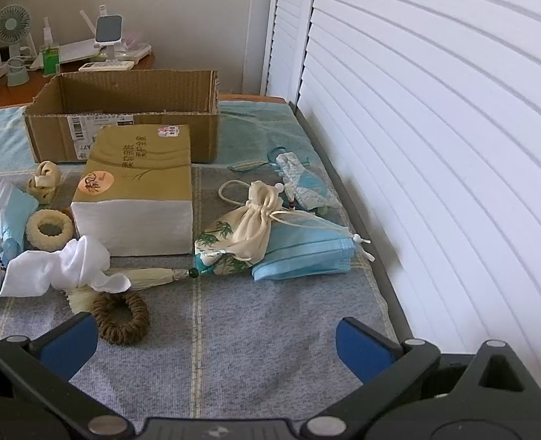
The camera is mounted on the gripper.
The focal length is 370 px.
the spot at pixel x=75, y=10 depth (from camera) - 84 centimetres
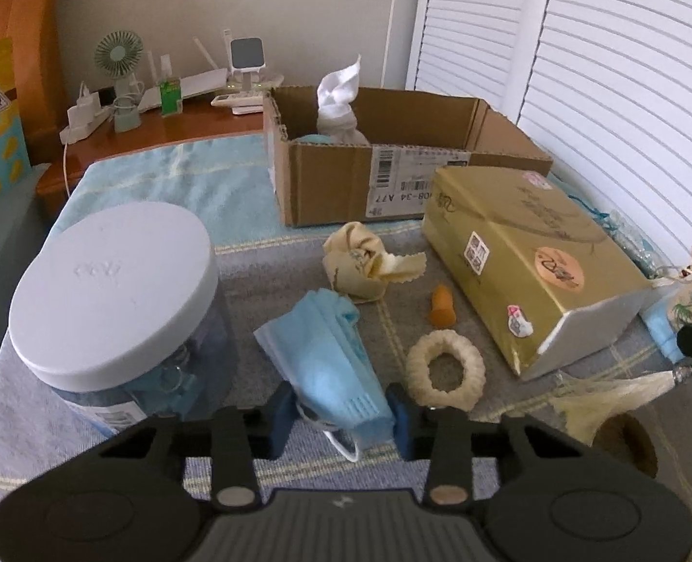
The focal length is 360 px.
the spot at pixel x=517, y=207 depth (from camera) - 19 centimetres
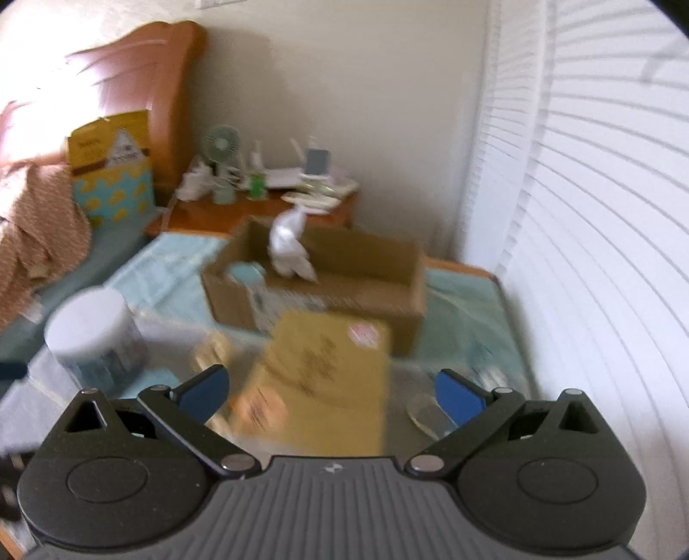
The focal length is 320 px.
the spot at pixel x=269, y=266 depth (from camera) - 43 centimetres
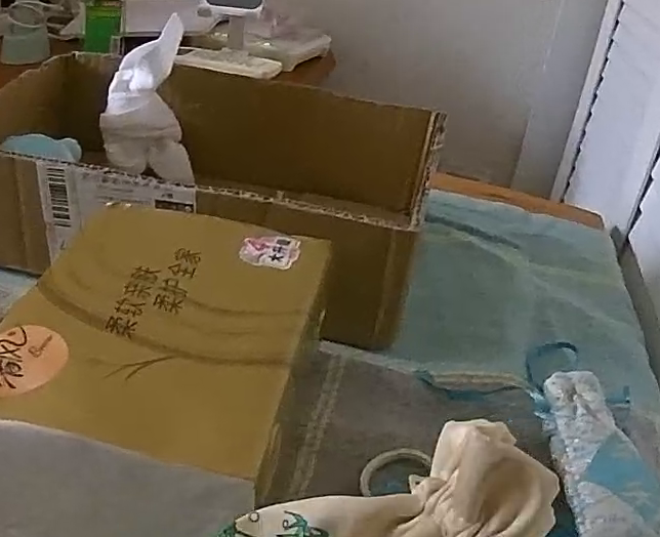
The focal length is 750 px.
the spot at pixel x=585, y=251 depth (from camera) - 45 centimetres
